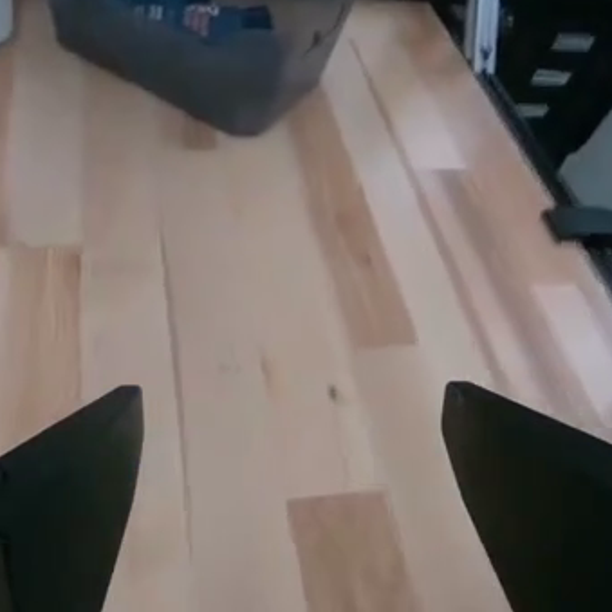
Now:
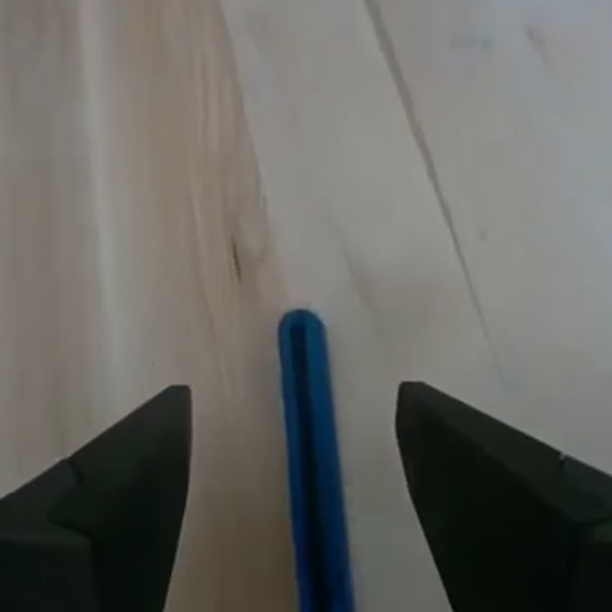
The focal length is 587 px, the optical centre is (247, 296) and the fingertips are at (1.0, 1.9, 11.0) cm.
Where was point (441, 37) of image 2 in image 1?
[211, 360]
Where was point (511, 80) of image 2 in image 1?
[245, 398]
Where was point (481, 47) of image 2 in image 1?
[233, 371]
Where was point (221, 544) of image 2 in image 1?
out of view
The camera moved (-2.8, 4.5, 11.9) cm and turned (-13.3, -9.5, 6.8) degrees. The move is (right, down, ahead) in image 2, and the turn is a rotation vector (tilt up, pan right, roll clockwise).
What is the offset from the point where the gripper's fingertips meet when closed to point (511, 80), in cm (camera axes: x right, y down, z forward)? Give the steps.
Same point in image 1: (245, 398)
Lens distortion: small
Corrected for the turn = (245, 398) rotated by (13.3, 9.5, -6.8) degrees = (347, 255)
Disparity in y = 255 - 80 = 175 px
Pixels from centre = 255 - 296 = -41 px
Depth = (focal length * move down - pixels from centre * move ahead) / disparity = (587 * 4.5 - (-41) * 11.9) / 175 = (2641.5 - (-487.9)) / 175 = 3129.4 / 175 = 17.9 cm
Right of the camera = (x - centre x) * depth / focal length = (511 - 247) * 17.9 / 587 = 8.1 cm
Down from the camera = (y - centre y) * depth / focal length = (80 - 296) * 17.9 / 587 = -6.6 cm
Offset = (right, down, depth) - fingertips = (8.1, -6.6, 17.9) - (1.0, 1.9, 11.0) = (7.1, -8.5, 6.9) cm
Would the fingertips close on that exact spot? no
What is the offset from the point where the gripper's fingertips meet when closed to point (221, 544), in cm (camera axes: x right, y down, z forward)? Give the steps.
Same point in image 1: out of view, so can't triangulate
Depth: about 12.3 cm
Right of the camera = (x - centre x) * depth / focal length = (221 - 247) * 12.3 / 587 = -0.5 cm
Down from the camera = (y - centre y) * depth / focal length = (544 - 296) * 12.3 / 587 = 5.2 cm
Offset = (right, down, depth) - fingertips = (-0.5, 5.2, 12.3) - (1.0, 1.9, 11.0) = (-1.5, 3.3, 1.3) cm
Would the fingertips close on that exact spot? no
